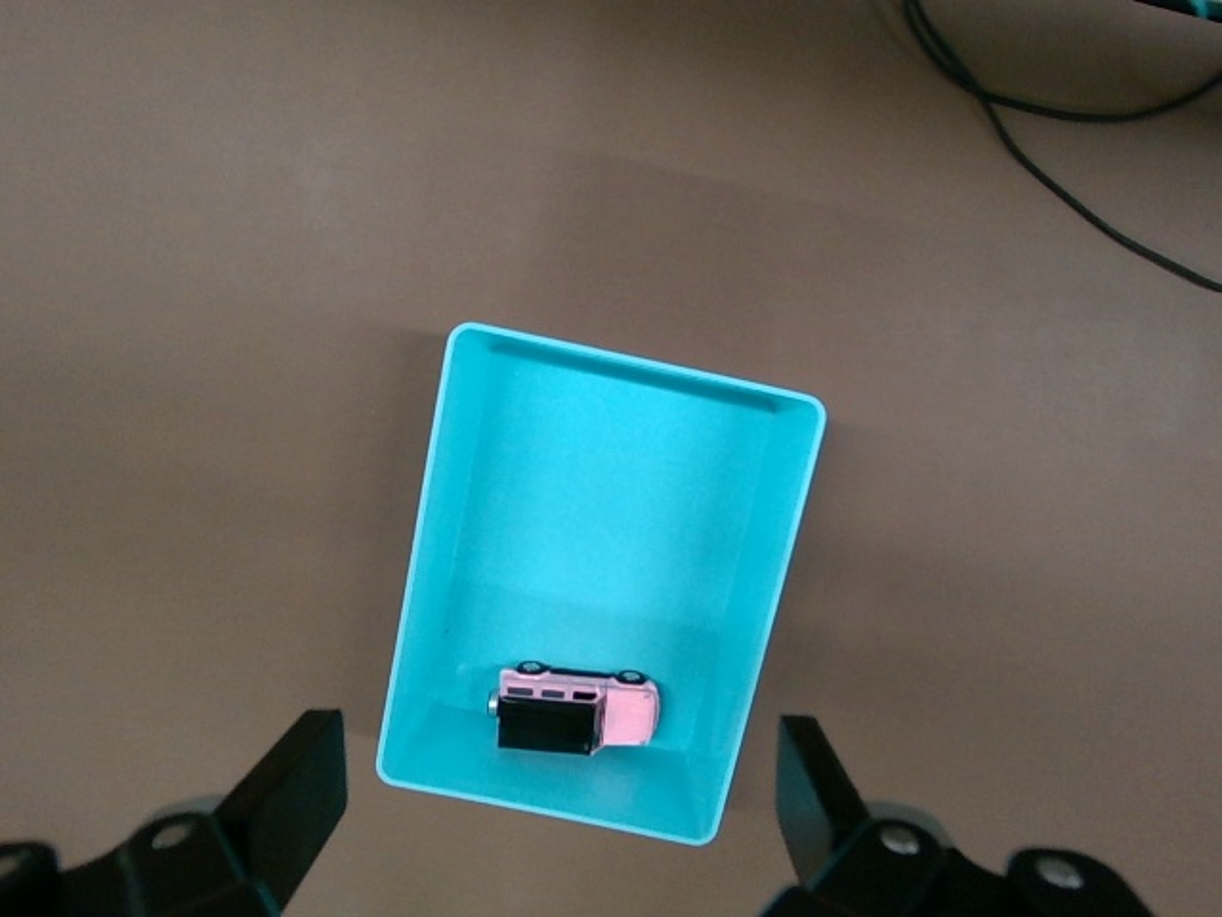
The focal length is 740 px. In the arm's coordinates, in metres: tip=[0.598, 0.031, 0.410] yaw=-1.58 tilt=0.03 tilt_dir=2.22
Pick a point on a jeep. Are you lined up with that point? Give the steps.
Jeep: at (577, 709)
Spot straight below the gripper: (608, 468)
Error right in the picture ≈ -0.023 m
Error up in the picture ≈ -0.176 m
Picture right, in the arm's axes = (cos(yaw), sin(yaw)) = (cos(-1.58), sin(-1.58)) = (-0.009, -1.000)
Picture up, in the arm's axes = (-sin(yaw), cos(yaw)) = (1.000, -0.009)
Move = error right × picture right + error up × picture up = -0.023 × (-0.009, -1.000) + (-0.176) × (1.000, -0.009) = (-0.176, 0.025) m
New position = tip + move = (0.598, 0.031) + (-0.176, 0.025) = (0.422, 0.056) m
Distance to move = √((-0.176)² + 0.025²) = 0.178 m
Lined up (within 0.02 m)? 0.178 ≥ 0.02, so no
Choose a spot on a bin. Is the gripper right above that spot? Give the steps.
Bin: at (430, 575)
Spot straight below the gripper: (608, 468)
Error right in the picture ≈ -0.127 m
Error up in the picture ≈ -0.070 m
Picture right, in the arm's axes = (cos(yaw), sin(yaw)) = (cos(-1.58), sin(-1.58)) = (-0.009, -1.000)
Picture up, in the arm's axes = (-sin(yaw), cos(yaw)) = (1.000, -0.009)
Move = error right × picture right + error up × picture up = -0.127 × (-0.009, -1.000) + (-0.070) × (1.000, -0.009) = (-0.069, 0.128) m
New position = tip + move = (0.598, 0.031) + (-0.069, 0.128) = (0.529, 0.159) m
Distance to move = √((-0.069)² + 0.128²) = 0.145 m
Lined up (within 0.02 m)? 0.145 ≥ 0.02, so no
